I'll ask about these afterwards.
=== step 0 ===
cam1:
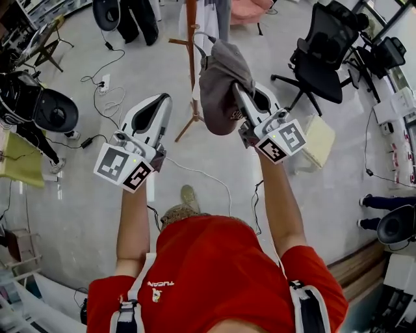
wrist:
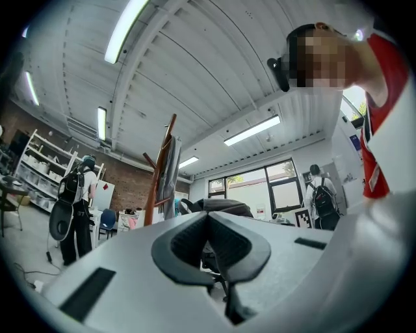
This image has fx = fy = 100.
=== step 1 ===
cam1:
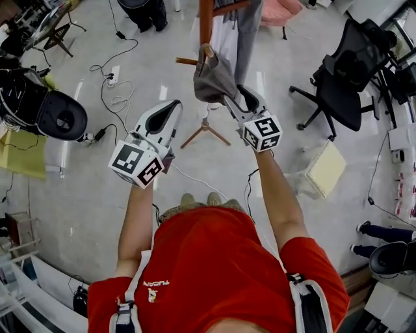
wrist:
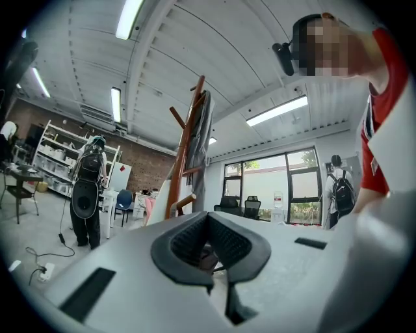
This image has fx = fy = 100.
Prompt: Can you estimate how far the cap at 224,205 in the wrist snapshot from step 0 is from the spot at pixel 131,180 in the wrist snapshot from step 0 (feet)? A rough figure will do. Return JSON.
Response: {"estimate_ft": 14}

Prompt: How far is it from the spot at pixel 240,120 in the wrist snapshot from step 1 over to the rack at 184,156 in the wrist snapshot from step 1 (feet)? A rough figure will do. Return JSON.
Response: {"estimate_ft": 8}

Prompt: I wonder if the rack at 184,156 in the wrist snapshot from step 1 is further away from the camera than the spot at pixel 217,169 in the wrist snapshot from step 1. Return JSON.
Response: {"estimate": false}

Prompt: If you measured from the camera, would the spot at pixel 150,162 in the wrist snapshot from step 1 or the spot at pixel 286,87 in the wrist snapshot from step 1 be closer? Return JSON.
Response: {"estimate": "spot at pixel 286,87 in the wrist snapshot from step 1"}

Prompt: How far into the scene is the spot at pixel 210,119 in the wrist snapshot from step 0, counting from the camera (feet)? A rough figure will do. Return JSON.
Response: {"estimate_ft": 7}

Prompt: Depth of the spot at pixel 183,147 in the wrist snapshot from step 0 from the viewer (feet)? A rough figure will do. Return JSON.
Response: {"estimate_ft": 10}

